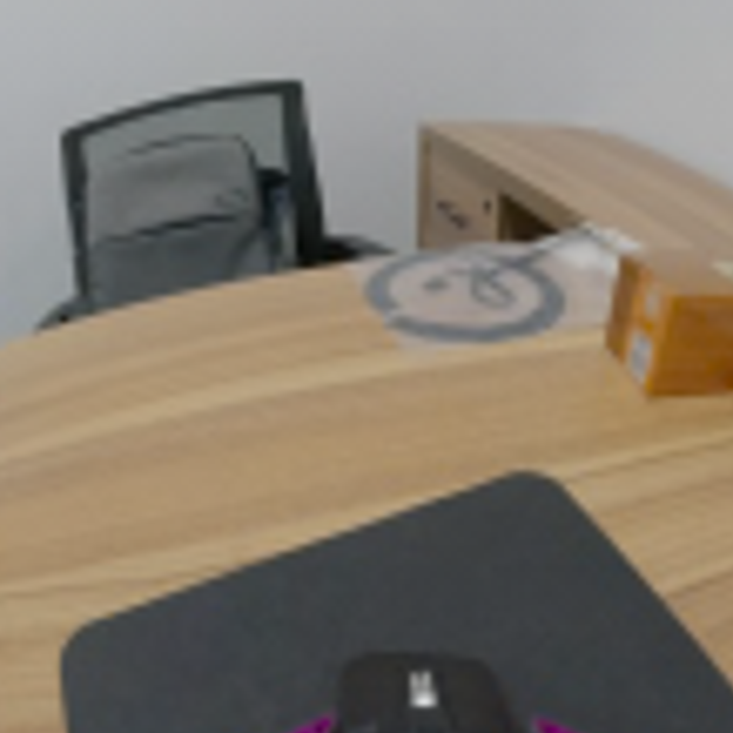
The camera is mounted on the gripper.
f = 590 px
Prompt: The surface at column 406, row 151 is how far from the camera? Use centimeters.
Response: approximately 157 centimeters

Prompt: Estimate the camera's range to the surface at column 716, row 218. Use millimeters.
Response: approximately 736 millimeters

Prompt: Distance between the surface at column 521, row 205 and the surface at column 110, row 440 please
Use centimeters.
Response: approximately 75 centimeters

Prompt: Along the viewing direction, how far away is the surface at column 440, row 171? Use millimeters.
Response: approximately 1158 millimeters

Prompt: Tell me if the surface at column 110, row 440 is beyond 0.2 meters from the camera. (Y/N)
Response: Y

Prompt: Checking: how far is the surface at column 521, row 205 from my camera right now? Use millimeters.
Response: approximately 903 millimeters

